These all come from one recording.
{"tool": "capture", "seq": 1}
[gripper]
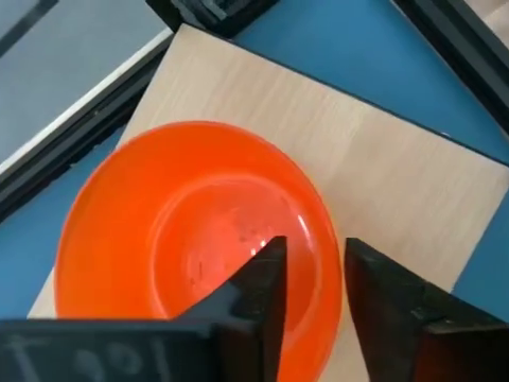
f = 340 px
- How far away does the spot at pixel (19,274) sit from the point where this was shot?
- 32.0 cm
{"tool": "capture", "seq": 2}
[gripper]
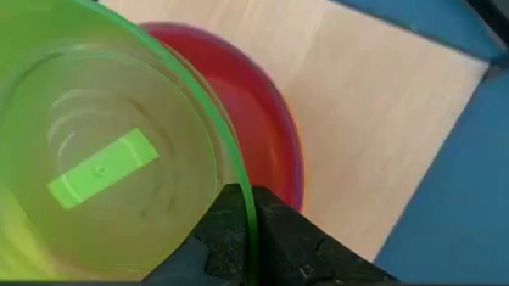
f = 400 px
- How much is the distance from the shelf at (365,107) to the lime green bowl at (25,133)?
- 14.8 cm
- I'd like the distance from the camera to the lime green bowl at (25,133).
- 13.6 cm
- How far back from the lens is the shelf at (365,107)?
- 19.2 cm
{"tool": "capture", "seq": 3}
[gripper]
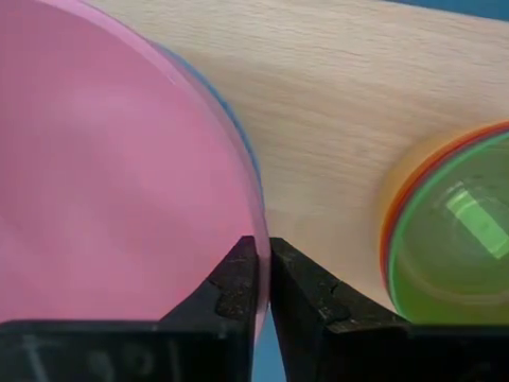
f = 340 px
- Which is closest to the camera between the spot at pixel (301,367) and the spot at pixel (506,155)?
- The spot at pixel (301,367)
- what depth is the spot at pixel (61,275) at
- 14.4 cm
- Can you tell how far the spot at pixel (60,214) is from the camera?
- 14.5 cm
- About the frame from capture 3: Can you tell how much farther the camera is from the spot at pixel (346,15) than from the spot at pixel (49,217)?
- 4.1 cm
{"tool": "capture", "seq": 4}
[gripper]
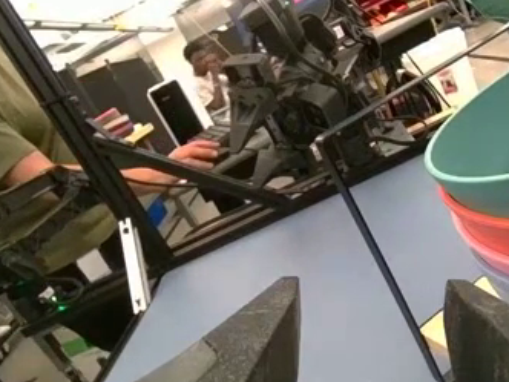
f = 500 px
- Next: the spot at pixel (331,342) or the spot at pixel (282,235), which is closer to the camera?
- The spot at pixel (331,342)
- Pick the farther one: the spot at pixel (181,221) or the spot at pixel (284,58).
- The spot at pixel (181,221)
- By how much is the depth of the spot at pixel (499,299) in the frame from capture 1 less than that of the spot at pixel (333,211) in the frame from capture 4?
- 51.5 cm
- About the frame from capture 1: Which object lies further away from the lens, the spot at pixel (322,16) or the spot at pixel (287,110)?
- The spot at pixel (322,16)
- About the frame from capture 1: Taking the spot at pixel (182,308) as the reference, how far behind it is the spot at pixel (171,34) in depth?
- 8.6 cm
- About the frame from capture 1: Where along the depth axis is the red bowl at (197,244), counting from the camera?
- 17.3 cm
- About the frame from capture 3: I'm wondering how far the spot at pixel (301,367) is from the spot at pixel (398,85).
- 17.1 cm
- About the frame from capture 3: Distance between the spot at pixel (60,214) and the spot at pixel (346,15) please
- 17.4 cm
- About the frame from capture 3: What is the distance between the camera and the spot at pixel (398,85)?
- 19.4 cm
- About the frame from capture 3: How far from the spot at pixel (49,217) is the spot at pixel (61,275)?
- 2.6 cm
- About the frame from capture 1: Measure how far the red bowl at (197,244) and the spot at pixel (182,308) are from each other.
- 3.2 cm
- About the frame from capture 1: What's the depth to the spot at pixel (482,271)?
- 18.4 cm
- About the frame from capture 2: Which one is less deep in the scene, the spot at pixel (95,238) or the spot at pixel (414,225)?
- The spot at pixel (95,238)
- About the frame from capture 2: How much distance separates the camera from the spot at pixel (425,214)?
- 22.9 cm
